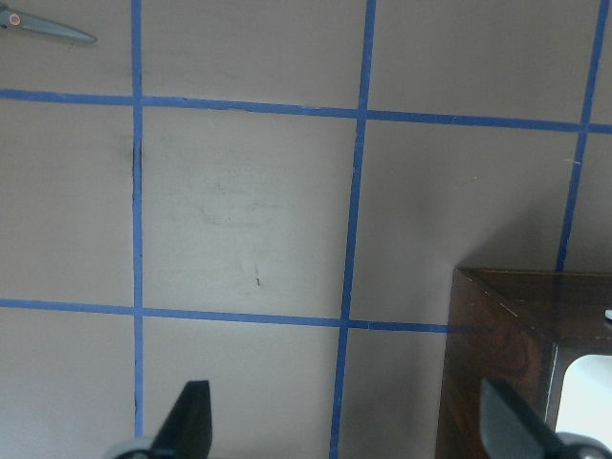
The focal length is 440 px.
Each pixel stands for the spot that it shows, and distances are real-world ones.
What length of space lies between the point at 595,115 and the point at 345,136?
270mm

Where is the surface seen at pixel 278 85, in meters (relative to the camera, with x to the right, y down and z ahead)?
(-0.033, -0.152, 0.470)

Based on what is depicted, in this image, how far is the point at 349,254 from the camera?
50.4 centimetres

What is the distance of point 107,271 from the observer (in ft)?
1.664

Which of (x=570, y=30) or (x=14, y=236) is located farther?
(x=14, y=236)

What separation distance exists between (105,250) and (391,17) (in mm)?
402

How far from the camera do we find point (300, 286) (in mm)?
510

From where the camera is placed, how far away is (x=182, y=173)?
0.487 meters

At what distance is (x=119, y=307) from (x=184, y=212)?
13.8cm

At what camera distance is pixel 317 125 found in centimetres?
47.8

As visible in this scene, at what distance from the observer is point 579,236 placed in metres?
0.500

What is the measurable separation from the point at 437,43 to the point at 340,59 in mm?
102

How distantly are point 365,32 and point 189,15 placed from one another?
7.21 inches

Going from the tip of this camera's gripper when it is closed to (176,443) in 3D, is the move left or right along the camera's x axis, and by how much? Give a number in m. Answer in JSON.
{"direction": "left", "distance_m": 0.045}

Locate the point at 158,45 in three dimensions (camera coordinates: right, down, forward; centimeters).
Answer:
(-15.9, -19.2, 46.2)

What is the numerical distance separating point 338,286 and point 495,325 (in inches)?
6.94

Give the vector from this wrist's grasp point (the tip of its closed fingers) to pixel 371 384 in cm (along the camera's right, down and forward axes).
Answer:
(6.2, 13.0, 37.2)

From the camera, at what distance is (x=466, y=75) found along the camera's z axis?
0.468m

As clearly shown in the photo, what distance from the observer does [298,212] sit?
49.5cm

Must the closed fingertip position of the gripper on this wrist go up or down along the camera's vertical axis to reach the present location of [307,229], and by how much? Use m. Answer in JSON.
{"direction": "up", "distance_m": 0.057}

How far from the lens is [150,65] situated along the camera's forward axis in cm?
46.6

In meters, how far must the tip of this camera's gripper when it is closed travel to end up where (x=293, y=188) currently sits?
0.347

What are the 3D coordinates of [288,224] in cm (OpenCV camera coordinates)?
(-2.5, -0.5, 49.7)
